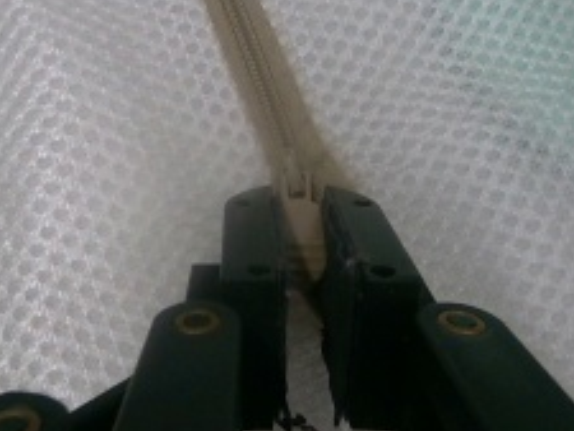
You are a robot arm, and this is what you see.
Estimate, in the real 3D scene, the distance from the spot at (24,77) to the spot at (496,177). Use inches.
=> roughly 4.4 inches
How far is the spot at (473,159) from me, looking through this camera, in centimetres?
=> The depth is 13.2 centimetres.
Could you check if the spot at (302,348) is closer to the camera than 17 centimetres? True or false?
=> true
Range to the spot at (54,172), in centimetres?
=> It's roughly 11.9 centimetres from the lens.
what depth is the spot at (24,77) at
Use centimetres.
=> About 12.4 centimetres from the camera.
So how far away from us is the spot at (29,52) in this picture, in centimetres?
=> Approximately 12.6 centimetres.
